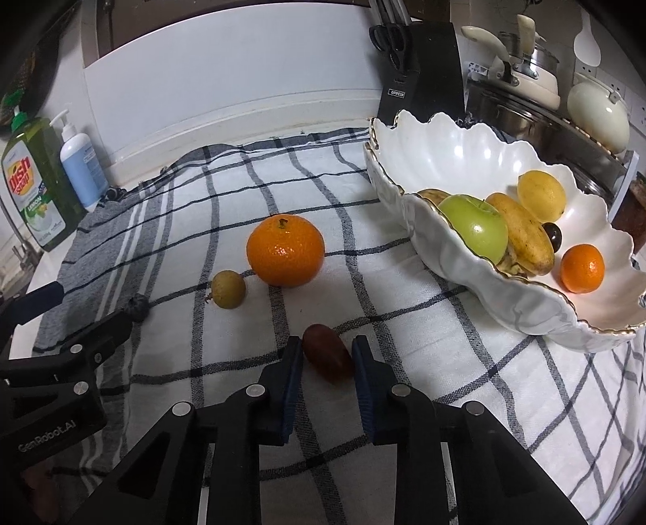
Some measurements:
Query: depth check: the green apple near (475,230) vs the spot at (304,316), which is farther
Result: The spot at (304,316)
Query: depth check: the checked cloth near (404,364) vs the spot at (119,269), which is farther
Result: The spot at (119,269)
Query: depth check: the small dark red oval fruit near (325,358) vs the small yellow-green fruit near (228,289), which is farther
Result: The small yellow-green fruit
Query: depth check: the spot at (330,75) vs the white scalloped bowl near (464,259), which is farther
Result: The spot at (330,75)
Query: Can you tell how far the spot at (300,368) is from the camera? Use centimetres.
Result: 10.5 centimetres
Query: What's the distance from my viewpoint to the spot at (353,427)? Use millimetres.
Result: 104 millimetres
